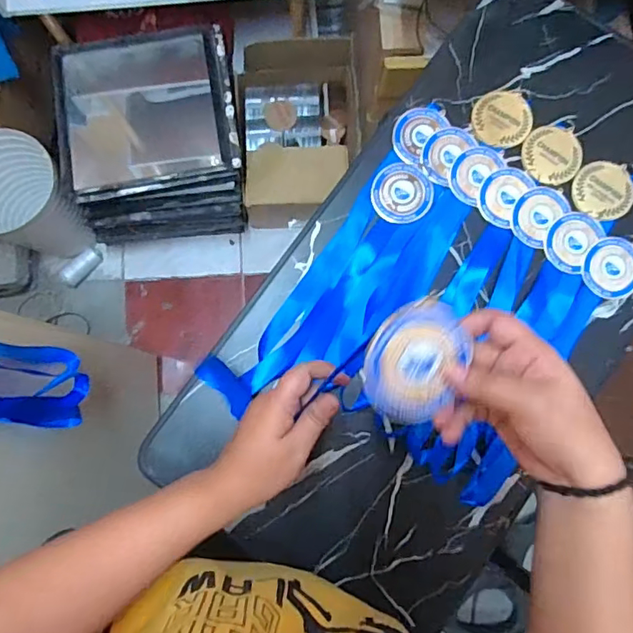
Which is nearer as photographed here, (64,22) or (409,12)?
(409,12)

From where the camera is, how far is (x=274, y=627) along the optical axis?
0.327 metres

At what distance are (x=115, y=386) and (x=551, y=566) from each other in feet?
2.800

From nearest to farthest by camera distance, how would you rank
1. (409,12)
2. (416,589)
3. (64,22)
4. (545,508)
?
1. (545,508)
2. (416,589)
3. (409,12)
4. (64,22)

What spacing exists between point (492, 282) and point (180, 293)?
940 millimetres

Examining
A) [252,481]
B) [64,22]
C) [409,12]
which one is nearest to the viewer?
[252,481]

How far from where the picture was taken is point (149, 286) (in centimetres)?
137.0

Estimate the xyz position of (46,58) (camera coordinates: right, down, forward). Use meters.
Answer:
(-0.590, -0.563, 1.168)

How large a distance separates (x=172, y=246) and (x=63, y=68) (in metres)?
0.457

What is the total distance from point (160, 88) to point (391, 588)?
124.9cm

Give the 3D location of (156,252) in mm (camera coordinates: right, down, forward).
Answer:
(-417, -166, 1391)

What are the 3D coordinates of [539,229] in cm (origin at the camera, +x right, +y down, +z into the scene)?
(27.2, -10.6, 65.3)

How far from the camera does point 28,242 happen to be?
1.279 metres

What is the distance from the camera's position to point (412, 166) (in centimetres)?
66.4

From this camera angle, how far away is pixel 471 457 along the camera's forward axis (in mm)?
621

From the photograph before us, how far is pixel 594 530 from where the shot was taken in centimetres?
32.6

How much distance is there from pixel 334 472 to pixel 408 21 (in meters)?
0.713

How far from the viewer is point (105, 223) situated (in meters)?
1.208

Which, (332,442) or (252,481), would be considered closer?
(252,481)

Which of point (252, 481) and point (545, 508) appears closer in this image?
point (545, 508)

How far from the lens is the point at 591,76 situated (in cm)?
68.2

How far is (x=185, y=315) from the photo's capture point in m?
1.398

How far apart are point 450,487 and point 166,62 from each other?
1.081 metres
